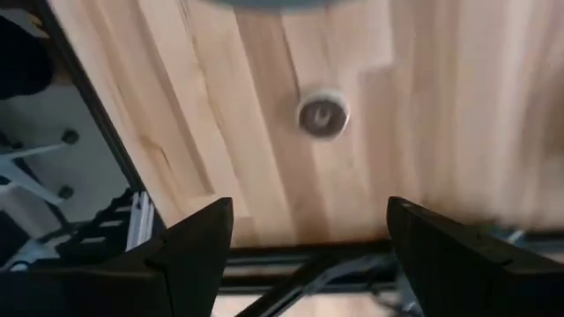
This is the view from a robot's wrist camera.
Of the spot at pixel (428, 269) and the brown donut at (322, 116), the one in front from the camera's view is the spot at pixel (428, 269).
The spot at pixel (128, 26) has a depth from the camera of 28.1 cm.
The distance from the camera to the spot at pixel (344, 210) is 33.3 cm.
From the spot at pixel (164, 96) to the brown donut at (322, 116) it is 17.3 cm.
